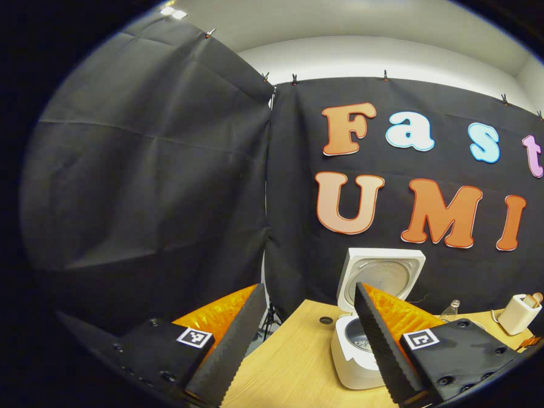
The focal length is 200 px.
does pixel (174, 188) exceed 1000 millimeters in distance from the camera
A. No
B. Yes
A. No
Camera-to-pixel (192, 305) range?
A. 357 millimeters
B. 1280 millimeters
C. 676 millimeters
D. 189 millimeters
C. 676 millimeters
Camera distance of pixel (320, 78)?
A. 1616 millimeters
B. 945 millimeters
B. 945 millimeters
